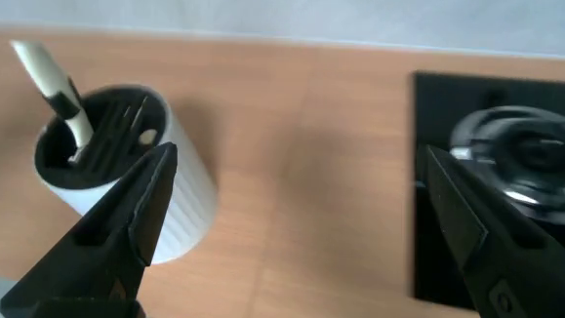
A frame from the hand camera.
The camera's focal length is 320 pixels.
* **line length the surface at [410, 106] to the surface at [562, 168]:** 237 millimetres.
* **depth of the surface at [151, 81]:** 682 millimetres.
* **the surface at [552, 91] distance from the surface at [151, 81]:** 769 millimetres.
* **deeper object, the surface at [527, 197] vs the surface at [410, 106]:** The surface at [410, 106].
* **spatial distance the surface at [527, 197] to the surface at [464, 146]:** 110 millimetres.
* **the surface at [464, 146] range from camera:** 520 millimetres.
